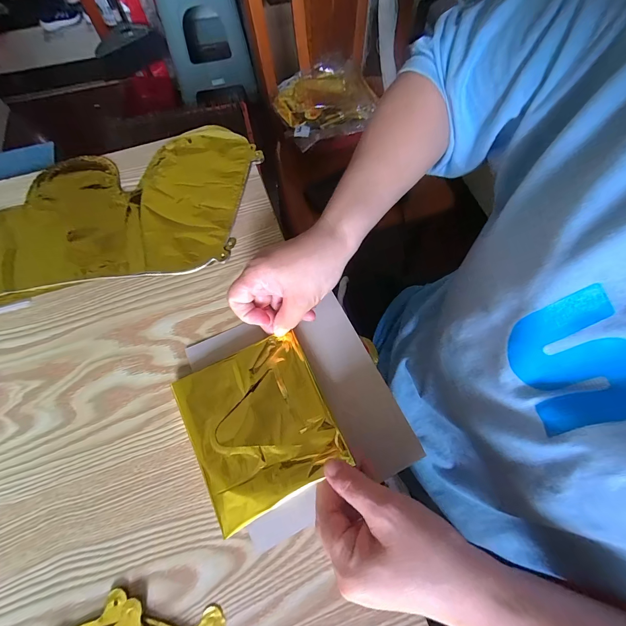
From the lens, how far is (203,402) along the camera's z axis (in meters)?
0.290

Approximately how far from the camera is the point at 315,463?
250 mm

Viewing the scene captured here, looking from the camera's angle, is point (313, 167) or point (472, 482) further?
point (313, 167)

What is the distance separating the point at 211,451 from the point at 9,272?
1.042ft

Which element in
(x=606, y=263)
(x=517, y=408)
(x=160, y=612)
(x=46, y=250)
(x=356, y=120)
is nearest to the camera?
(x=606, y=263)

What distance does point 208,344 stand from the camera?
12.75 inches

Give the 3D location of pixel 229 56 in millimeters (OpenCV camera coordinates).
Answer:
(-402, -1230, 1508)

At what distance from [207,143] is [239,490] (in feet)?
1.375

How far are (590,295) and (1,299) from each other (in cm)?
52.9

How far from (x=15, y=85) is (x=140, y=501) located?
7.781ft

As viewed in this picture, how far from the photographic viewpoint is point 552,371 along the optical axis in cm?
19.5

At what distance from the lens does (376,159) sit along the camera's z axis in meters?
0.289

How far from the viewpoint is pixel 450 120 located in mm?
291

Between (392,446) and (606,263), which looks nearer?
(606,263)

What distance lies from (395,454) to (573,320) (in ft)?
0.571

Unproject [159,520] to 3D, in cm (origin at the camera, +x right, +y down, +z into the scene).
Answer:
(-13.1, 17.7, 26.9)

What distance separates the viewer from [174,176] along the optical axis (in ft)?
1.335

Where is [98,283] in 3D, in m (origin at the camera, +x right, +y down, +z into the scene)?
(-0.242, -0.033, 0.356)

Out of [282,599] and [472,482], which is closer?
[282,599]

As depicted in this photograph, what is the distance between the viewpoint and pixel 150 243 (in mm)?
371

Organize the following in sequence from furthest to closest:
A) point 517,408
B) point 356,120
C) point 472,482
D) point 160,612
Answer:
1. point 356,120
2. point 472,482
3. point 160,612
4. point 517,408

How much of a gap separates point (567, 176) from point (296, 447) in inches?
10.59

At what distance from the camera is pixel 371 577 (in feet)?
0.620
